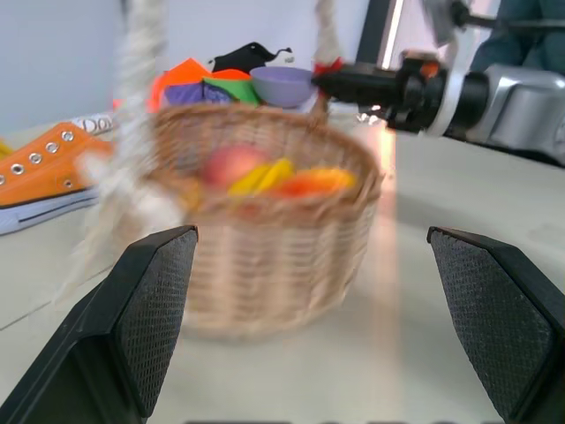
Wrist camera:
Input: Guess how far the basket at (x=265, y=230) is from the lens. Use cm.
Output: Roughly 18.0 centimeters.
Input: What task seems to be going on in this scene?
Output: Handling a wicker basket by its handle
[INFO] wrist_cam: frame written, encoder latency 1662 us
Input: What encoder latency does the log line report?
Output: 1662 us
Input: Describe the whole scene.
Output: A woven basket holding red, yellow and orange items is in the middle of a pale tabletop, with black gripper fingers in the foreground. Another robot arm reaches in from the upper right, near the basket's pale handle. Behind and to the left are more colourful things, including an orange item with a row of metal eyelets and a purple bowl-like object.
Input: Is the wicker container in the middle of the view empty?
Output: No, it has colourful items inside it.
